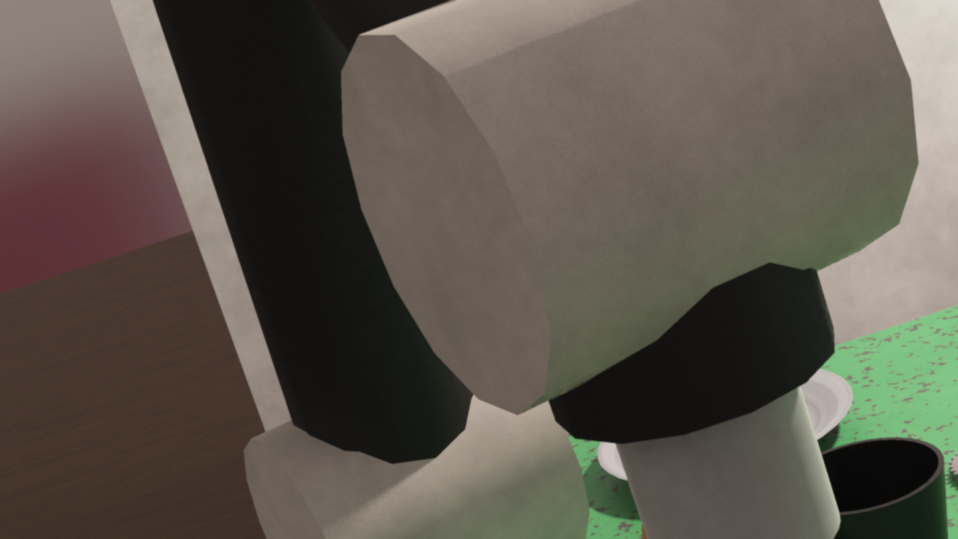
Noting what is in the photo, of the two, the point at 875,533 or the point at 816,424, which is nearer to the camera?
the point at 875,533

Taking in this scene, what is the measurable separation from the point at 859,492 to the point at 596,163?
25.02 inches

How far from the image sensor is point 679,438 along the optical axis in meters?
0.495

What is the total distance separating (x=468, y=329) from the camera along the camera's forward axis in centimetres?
48.9

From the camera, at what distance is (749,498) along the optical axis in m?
0.499

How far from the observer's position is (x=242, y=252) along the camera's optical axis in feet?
2.485

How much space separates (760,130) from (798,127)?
0.037 feet

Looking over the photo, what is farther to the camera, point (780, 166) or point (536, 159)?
point (780, 166)

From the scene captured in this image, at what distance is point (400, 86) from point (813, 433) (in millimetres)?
158

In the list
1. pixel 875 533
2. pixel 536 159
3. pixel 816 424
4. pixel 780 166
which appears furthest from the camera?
pixel 816 424

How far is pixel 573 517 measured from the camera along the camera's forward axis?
79.9 cm

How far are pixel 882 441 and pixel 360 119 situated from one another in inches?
23.44

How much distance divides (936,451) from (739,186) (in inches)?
22.46

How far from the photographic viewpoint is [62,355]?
4.676 metres

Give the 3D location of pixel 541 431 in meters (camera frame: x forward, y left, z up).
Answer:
(0.787, -0.027, -0.071)

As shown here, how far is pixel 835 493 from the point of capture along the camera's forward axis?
1024 mm

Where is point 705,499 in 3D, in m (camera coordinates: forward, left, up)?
(0.500, -0.063, -0.064)

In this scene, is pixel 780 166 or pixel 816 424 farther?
pixel 816 424

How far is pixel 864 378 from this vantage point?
130.9 centimetres

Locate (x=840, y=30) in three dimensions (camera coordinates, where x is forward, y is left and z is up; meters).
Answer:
(0.466, -0.093, 0.062)

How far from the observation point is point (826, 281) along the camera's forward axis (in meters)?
1.706

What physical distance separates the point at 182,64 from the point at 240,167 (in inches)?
1.86

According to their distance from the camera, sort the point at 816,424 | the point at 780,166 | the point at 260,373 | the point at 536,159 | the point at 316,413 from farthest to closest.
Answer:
the point at 260,373, the point at 816,424, the point at 316,413, the point at 780,166, the point at 536,159
